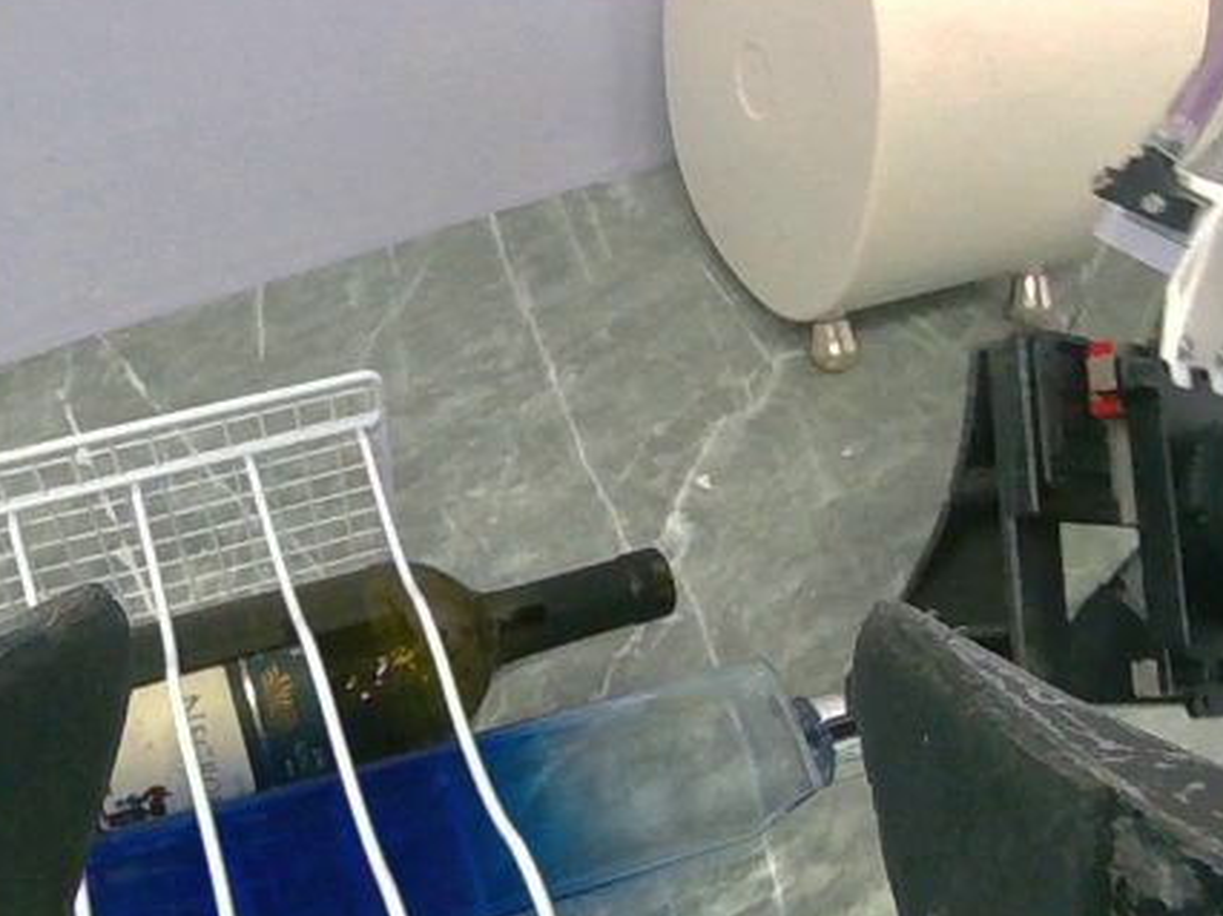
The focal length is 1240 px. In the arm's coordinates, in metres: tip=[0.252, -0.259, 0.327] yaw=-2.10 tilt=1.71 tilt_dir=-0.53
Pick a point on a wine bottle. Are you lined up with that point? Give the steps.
Wine bottle: at (331, 653)
Where the gripper would land, going straight down: below the image
Error right in the image ≈ -0.061 m
Error up in the image ≈ 0.180 m
Image right, in the arm's axes = (cos(yaw), sin(yaw)) = (cos(-2.10), sin(-2.10)) = (-0.505, -0.863)
Image up, in the arm's axes = (-sin(yaw), cos(yaw)) = (0.863, -0.505)
Move = error right * image right + error up * image up = -0.061 * (-0.505, -0.863) + 0.180 * (0.863, -0.505) = (0.186, -0.038) m
New position = tip + move = (0.252, -0.259) + (0.186, -0.038) = (0.438, -0.297) m
Length of the move = sqrt(0.186^2 + (-0.038)^2) = 0.190 m
Lined up (within 0.02 m)? 0.190 >= 0.02, so no
